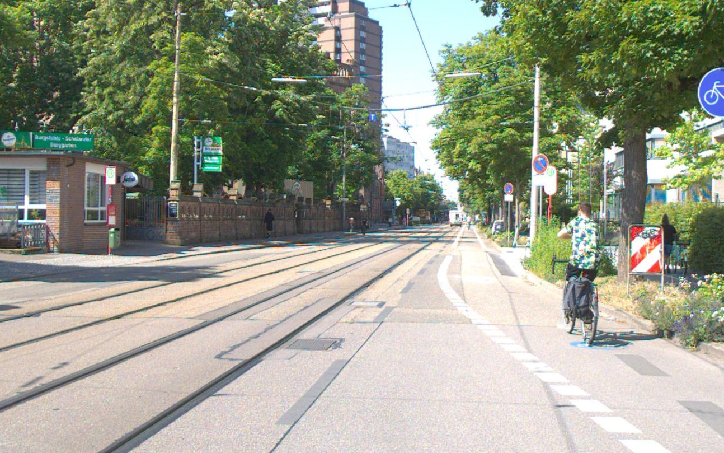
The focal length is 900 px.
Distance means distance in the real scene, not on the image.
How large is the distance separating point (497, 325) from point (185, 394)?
6.06 m

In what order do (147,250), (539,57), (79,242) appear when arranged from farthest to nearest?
1. (147,250)
2. (79,242)
3. (539,57)

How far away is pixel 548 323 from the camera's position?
1317 cm

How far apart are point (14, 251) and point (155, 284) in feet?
42.2

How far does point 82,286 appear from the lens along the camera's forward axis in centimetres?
1929

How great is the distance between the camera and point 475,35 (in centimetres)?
5949

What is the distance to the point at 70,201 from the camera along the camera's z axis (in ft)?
109

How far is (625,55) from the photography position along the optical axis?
1214 cm

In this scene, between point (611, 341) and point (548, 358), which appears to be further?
point (611, 341)

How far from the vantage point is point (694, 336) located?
37.4 ft

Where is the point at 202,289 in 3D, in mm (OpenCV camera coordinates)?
(-3306, 1247, 18843)

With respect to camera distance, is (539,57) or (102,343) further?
(539,57)

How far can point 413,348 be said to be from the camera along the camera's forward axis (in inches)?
412

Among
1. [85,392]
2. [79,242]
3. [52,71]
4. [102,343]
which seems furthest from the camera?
[52,71]

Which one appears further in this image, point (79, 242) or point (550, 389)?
point (79, 242)

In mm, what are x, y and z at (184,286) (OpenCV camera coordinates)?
(-3803, 1231, 19476)

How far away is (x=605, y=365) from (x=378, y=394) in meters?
2.93

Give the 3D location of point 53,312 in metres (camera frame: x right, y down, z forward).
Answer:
(-4.90, 1.29, 14.48)

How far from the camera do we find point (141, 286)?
19.5 meters

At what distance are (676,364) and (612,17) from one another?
4.93m

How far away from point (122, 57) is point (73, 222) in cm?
2348

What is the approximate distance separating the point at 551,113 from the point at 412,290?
34678mm

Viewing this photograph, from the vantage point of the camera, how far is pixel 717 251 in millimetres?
24026
